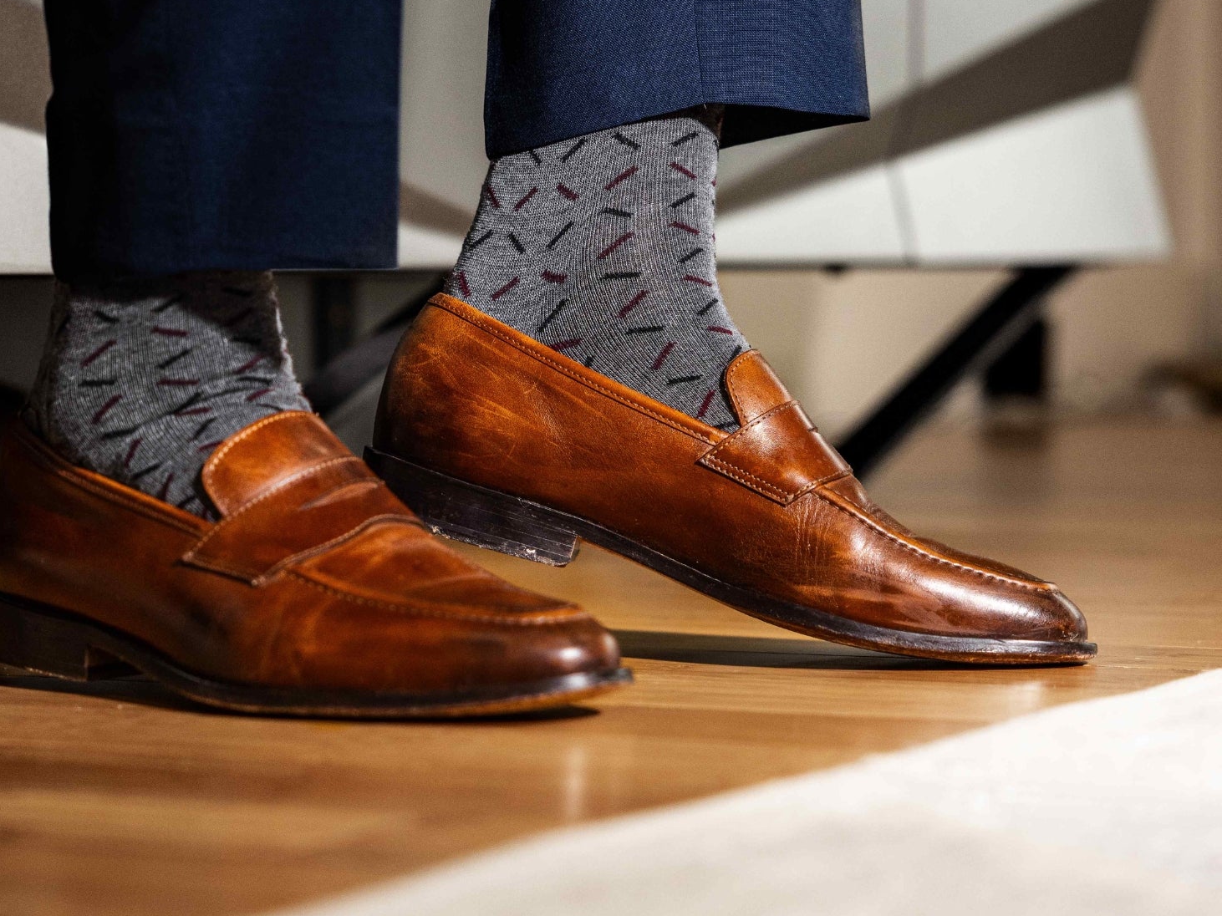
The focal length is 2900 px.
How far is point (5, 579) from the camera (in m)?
1.064
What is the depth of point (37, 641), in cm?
105.4
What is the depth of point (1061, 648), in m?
1.086
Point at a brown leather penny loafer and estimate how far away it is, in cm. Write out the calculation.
Pixel: (685, 495)
Endpoints: (390, 387), (1094, 652)
Size in the image = sqrt((1094 - 390)**2 + (652 - 387)**2) = 752 px
True size ~ 28.3 cm
Distance = focal length * true size / size in the image = 2900 * 28.3 / 752 = 109.1 cm
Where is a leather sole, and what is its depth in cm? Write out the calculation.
Pixel: (565, 539)
Endpoints: (366, 460), (1088, 659)
Size in the image = sqrt((1088 - 366)**2 + (659 - 460)**2) = 749 px
True size ~ 28.7 cm
Distance = focal length * true size / size in the image = 2900 * 28.7 / 749 = 111.1 cm
